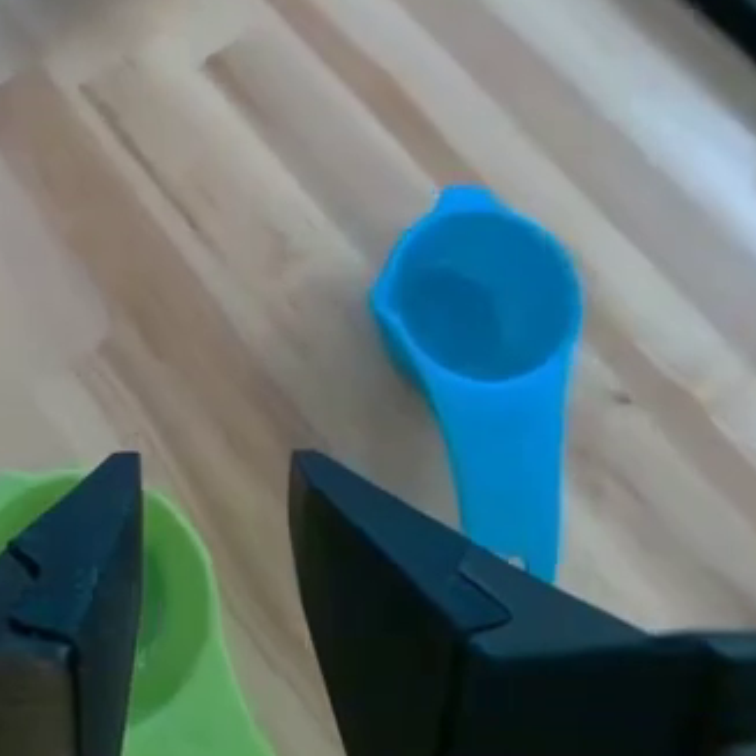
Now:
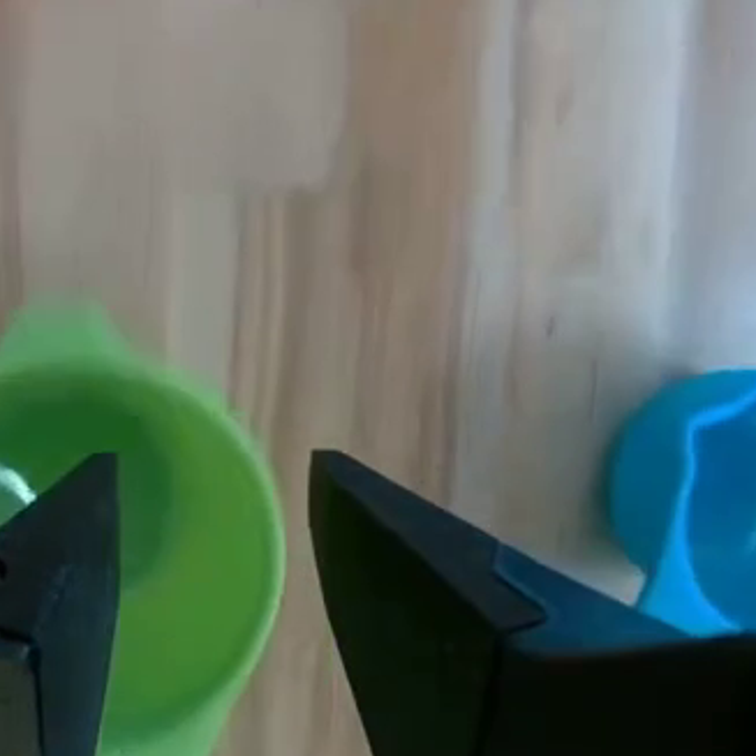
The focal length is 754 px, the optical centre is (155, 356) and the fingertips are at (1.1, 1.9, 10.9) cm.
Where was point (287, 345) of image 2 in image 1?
[157, 423]
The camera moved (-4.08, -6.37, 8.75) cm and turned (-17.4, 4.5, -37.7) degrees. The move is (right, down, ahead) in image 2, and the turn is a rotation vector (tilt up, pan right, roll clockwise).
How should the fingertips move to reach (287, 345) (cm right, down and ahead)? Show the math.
Match in image 1: (157, 423)
Lens distortion: small
Without the rotation = (157, 423) rotated by (17.4, -4.5, 37.7) degrees = (133, 175)
Shift in y = 175 - 345 = -170 px
Pixels from centre = 175 - 356 = -181 px
Depth = (focal length × move down - pixels from centre × move ahead) / shift = (754 × (-6.37) - (-181) × 8.75) / (-170) = (-4802.98 - (-1583.75)) / (-170) = -3219.23 / (-170) = 18.9 cm
Right of the camera = (x - centre x) × depth / focal length = (287 - 155) × 18.9 / 754 = 3.3 cm
Down from the camera = (y - centre y) × depth / focal length = (345 - 356) × 18.9 / 754 = -0.3 cm
Offset = (right, down, depth) - fingertips = (3.3, -0.3, 18.9) - (1.1, 1.9, 10.9) = (2.2, -2.2, 8.0) cm
Would the fingertips close on that exact spot? no
